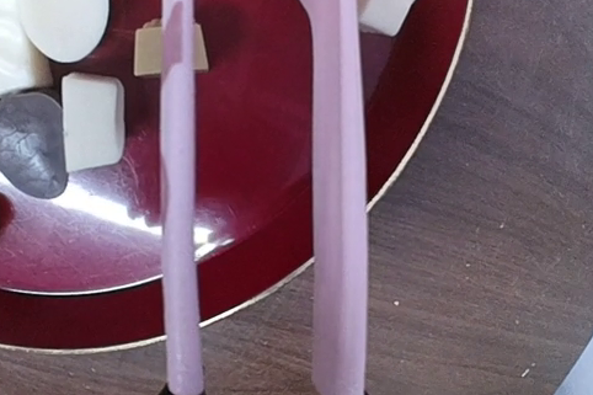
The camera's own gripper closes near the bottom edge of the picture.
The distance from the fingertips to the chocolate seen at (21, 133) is 0.094 m.
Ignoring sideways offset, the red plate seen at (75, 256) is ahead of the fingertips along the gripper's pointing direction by 0.054 m.
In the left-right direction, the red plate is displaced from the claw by 0.069 m left.
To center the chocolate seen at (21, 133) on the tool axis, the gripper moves 0.070 m left and 0.050 m up.
